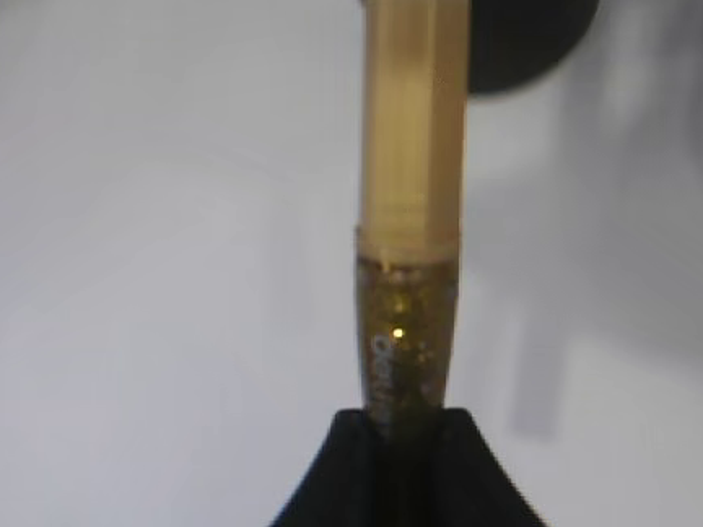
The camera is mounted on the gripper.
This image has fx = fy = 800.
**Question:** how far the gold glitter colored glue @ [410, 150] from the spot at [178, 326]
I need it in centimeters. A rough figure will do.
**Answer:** Estimated: 21cm.

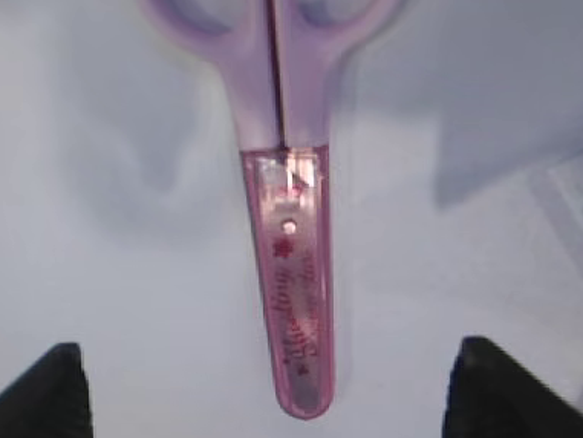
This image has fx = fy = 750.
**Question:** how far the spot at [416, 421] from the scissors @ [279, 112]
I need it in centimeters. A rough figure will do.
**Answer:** Estimated: 9cm.

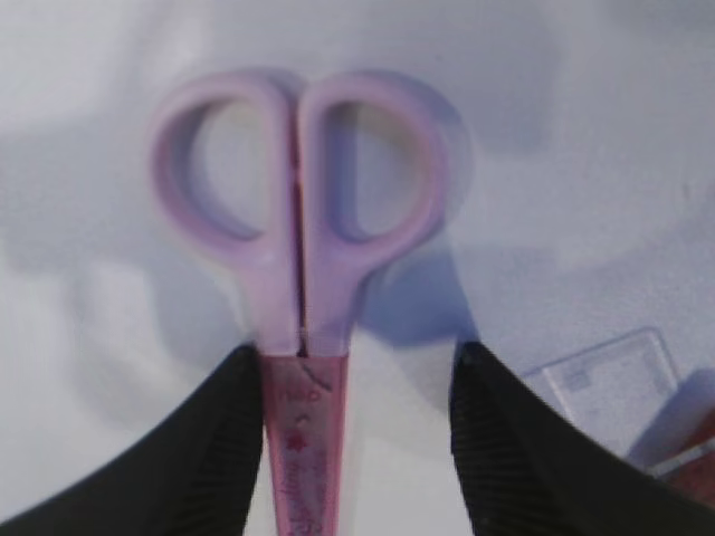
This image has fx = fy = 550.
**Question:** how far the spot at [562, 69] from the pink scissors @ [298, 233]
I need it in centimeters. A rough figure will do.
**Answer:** Estimated: 6cm.

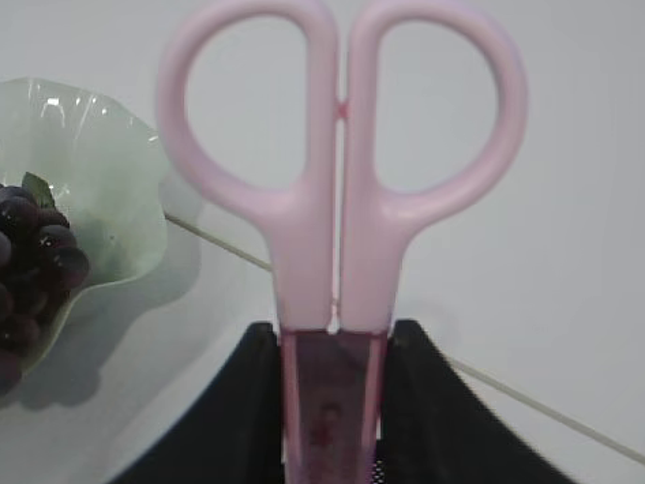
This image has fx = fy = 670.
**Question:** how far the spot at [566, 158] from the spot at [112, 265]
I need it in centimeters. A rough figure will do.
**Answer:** Estimated: 30cm.

